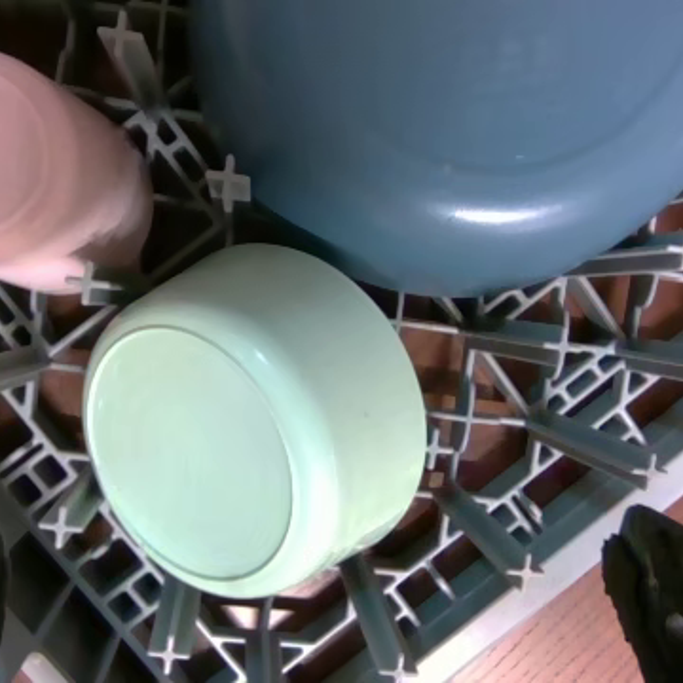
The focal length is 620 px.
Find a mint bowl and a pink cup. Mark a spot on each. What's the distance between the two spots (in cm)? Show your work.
Mint bowl: at (247, 427), depth ≈ 17.1 cm
Pink cup: at (0, 162), depth ≈ 16.2 cm
Offset in the image plane ≈ 9.6 cm
Depth offset = 17.1 − 16.2 = 0.9 cm
Distance = √(offset in the image plane² + depth offset²) = √(9.6² + 0.9²) = 9.6 cm
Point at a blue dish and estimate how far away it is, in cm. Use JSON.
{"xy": [475, 114], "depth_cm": 18.4}
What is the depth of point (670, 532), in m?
0.083
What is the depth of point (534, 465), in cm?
27.9
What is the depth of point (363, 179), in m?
0.190
